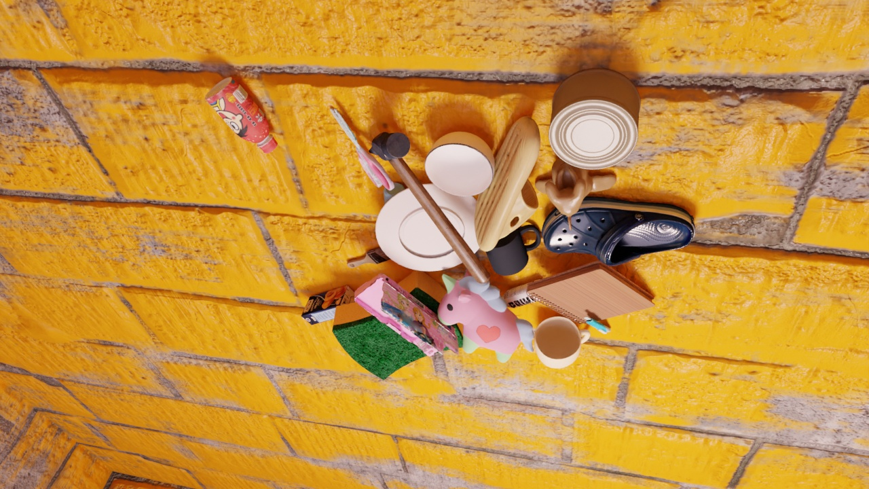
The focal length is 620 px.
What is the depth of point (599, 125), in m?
0.868
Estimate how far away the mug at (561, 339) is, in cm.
132.6
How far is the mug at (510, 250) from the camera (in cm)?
115.3
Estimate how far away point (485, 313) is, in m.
1.192
